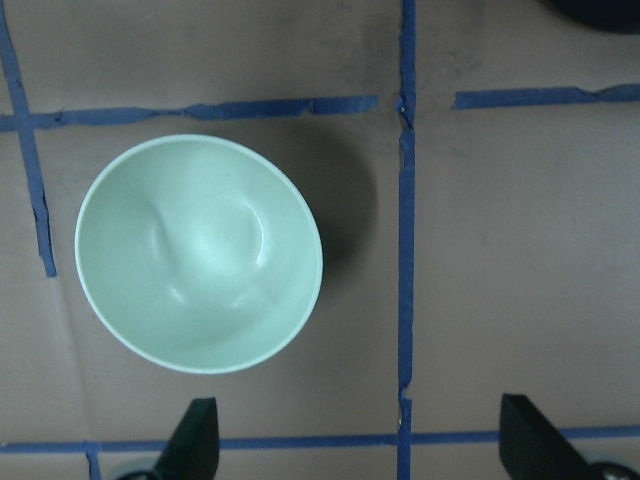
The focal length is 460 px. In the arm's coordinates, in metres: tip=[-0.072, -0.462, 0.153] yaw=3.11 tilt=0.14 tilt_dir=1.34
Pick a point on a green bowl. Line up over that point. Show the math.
Green bowl: pixel (201, 255)
Going straight down, the gripper lands at: (346, 276)
Offset right in the image ≈ -0.095 m
Offset up in the image ≈ 0.017 m
Image right, in the arm's axes = (cos(yaw), sin(yaw)) = (cos(3.11), sin(3.11)) = (-1.000, 0.032)
Image up, in the arm's axes = (-sin(yaw), cos(yaw)) = (-0.032, -1.000)
Move = offset right * image right + offset up * image up = -0.095 * (-1.000, 0.032) + 0.017 * (-0.032, -1.000) = (0.094, -0.020) m
Goal = tip + move = (-0.072, -0.462) + (0.094, -0.020) = (0.022, -0.482) m
Length of the move = sqrt(0.094^2 + (-0.020)^2) = 0.096 m
Lined up already (within 0.02 m)? 0.096 >= 0.02, so no
